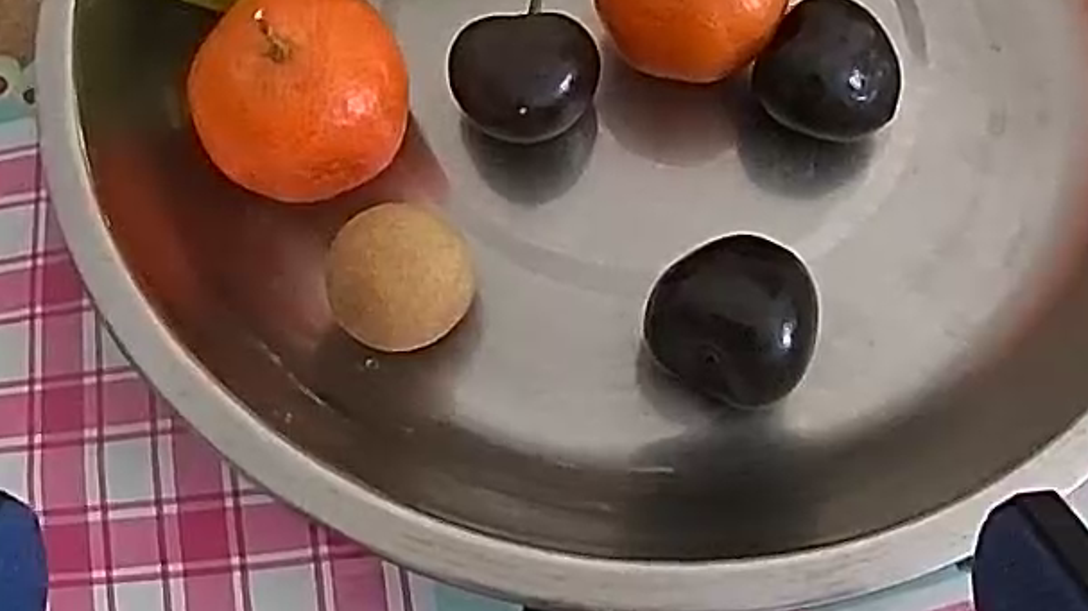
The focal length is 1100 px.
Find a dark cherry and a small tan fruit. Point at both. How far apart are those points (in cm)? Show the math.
Dark cherry: pixel (732, 316), depth ≈ 17.1 cm
Small tan fruit: pixel (402, 283), depth ≈ 17.9 cm
Offset in the image plane ≈ 5.3 cm
Depth offset = 17.9 − 17.1 = 0.8 cm
Total distance = √(offset in the image plane² + depth offset²) = √(5.3² + 0.8²) = 5.4 cm
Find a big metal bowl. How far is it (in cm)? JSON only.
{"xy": [1020, 258], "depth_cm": 19.3}
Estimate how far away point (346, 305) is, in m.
0.181
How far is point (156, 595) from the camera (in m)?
0.174
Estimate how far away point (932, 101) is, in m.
0.212
